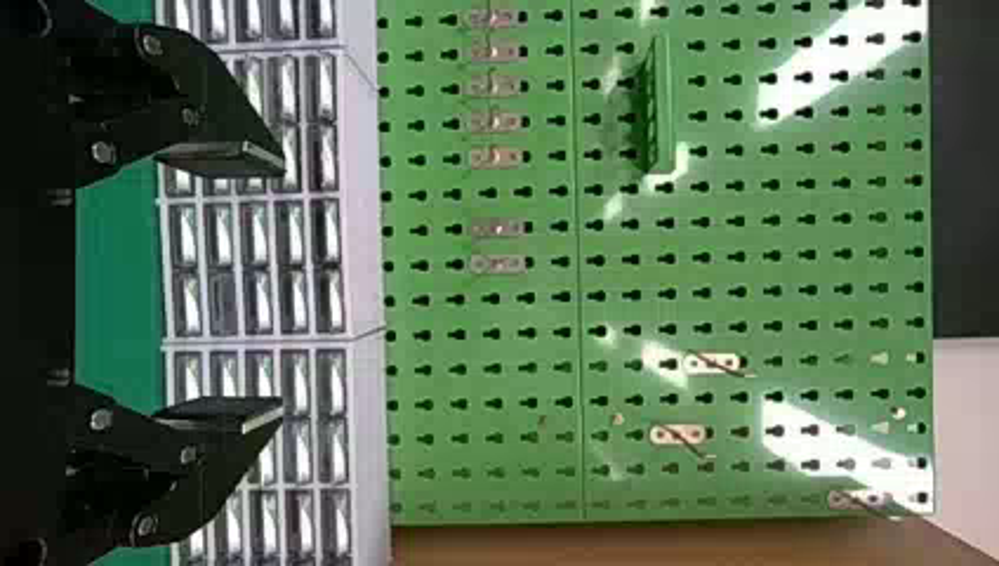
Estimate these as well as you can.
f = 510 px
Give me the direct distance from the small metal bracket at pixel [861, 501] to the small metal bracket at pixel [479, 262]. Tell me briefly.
Roughly 64.0 cm in a straight line.
